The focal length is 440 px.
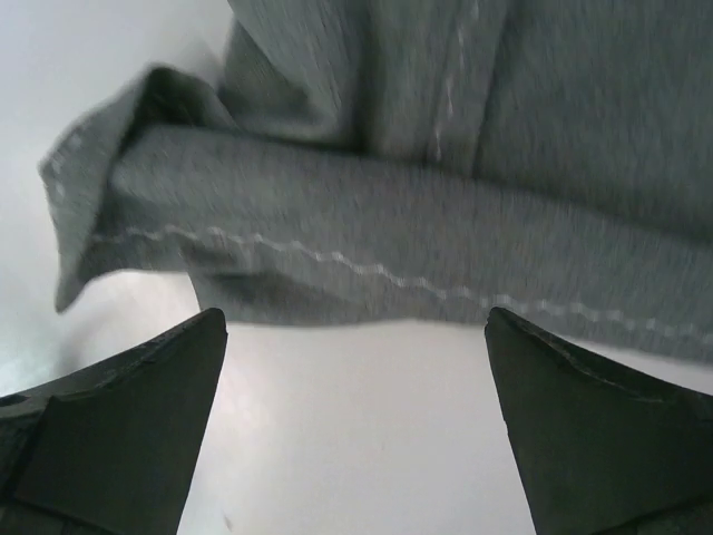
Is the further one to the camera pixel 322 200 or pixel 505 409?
pixel 322 200

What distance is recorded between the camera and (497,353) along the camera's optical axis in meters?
0.137

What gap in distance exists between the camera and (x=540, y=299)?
216 millimetres

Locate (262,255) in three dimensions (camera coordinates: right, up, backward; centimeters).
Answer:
(-5.0, 0.6, -22.3)

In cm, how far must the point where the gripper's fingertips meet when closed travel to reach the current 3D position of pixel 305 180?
8.0

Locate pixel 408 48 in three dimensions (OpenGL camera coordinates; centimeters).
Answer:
(2.4, 10.8, -21.4)

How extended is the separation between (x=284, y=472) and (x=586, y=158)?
0.832 feet

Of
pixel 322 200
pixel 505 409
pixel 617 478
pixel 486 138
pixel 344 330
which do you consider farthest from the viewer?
pixel 344 330

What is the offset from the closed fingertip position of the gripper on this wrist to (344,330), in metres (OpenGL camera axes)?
(-0.007, -0.020, -0.104)

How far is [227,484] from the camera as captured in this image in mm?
274

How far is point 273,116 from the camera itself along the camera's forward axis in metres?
0.218

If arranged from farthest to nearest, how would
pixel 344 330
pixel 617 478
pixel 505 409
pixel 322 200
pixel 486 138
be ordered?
pixel 344 330
pixel 486 138
pixel 322 200
pixel 505 409
pixel 617 478

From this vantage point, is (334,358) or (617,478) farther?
(334,358)

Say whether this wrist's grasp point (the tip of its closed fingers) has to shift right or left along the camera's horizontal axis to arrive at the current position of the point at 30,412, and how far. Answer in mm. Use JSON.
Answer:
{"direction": "left", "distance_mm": 48}

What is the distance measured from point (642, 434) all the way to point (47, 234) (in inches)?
11.41

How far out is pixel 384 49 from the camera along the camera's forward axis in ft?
0.712

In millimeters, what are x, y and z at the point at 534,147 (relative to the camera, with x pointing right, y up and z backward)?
(92, 63, -229)

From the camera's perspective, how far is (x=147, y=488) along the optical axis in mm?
94

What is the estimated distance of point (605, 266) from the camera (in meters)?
0.208

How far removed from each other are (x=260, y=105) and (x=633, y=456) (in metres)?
0.211

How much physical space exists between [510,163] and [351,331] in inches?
5.03

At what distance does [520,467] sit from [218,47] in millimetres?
233

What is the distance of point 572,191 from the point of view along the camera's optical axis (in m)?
0.232

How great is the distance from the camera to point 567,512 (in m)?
0.093

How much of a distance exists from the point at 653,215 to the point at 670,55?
0.082 meters

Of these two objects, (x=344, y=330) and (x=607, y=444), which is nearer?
(x=607, y=444)

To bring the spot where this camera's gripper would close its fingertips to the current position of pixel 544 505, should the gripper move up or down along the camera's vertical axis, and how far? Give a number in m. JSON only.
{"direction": "down", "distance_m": 0.041}
